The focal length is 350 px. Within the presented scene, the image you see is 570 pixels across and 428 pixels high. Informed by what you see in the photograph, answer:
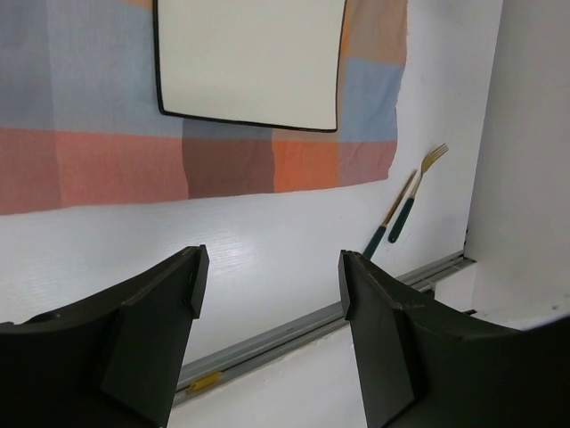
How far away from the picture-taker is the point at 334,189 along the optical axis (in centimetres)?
47.8

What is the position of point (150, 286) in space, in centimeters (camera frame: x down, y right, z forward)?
(2.0, -3.8, 9.9)

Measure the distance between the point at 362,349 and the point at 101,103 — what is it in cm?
27.6

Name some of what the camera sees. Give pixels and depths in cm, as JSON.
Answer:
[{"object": "plate", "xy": [249, 57], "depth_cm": 34.8}, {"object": "knife", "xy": [389, 217], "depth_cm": 57.0}, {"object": "fork", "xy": [407, 209], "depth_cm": 59.0}]

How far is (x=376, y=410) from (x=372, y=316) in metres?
0.026

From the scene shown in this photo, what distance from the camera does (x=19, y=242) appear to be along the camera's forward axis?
0.273 m

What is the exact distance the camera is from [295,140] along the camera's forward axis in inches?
16.18

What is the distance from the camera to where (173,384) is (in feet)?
0.387

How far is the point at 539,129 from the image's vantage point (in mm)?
683

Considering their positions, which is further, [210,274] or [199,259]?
[210,274]

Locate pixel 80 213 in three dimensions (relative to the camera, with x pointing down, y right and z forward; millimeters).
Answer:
(-3, -174, 295)

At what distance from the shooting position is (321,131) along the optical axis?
1.358 ft

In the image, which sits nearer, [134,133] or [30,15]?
[30,15]

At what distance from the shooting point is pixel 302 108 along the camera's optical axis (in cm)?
39.9

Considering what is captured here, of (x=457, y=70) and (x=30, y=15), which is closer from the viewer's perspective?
(x=30, y=15)

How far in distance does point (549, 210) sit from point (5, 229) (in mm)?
858

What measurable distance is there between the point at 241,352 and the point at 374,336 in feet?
1.251

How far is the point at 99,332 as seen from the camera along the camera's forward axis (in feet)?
0.232
